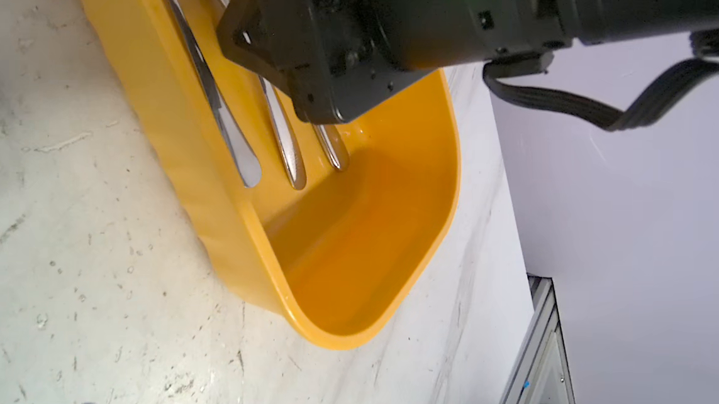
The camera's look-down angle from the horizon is 38°.
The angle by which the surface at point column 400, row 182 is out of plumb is 15°.
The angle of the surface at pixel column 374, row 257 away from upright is 11°.
